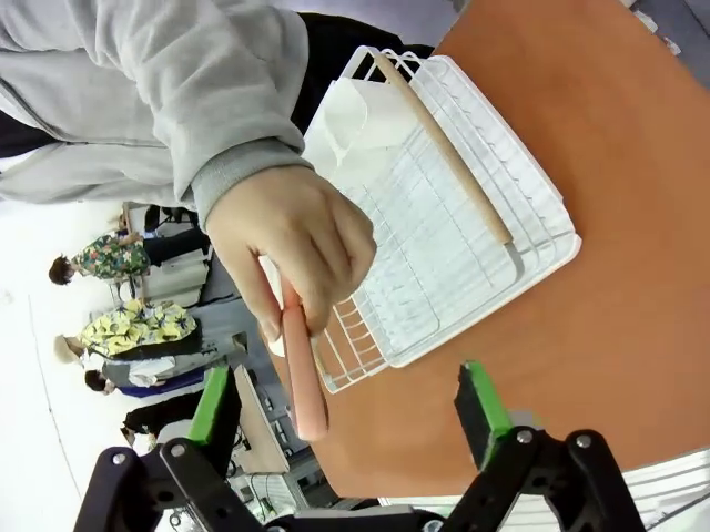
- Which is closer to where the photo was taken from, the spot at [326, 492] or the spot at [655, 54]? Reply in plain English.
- Going with the spot at [655, 54].
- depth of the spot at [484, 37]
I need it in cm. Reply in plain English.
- It's roughly 43 cm from the lens.
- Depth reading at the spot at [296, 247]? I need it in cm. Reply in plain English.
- Roughly 26 cm.
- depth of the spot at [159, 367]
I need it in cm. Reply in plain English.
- About 402 cm from the camera.
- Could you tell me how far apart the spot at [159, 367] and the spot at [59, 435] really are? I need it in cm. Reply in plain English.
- About 189 cm.
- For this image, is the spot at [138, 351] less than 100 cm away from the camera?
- no
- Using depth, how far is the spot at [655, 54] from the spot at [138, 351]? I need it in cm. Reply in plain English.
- Close to 276 cm.
